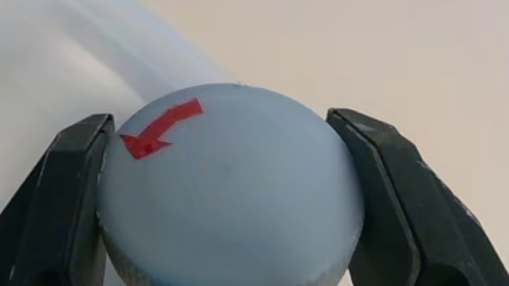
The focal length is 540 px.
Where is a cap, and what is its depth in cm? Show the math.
Position in the image: (230, 202)
Endpoints: (99, 206), (362, 206)
Size in pixels = 362 - 99 = 263 px
Physical size ≈ 4.8 cm
Distance from the camera = focal length × physical size / size in pixels = 540 × 4.8 / 263 = 9.9 cm
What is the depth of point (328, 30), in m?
0.243
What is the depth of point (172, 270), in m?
0.091
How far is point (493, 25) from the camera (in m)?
0.236
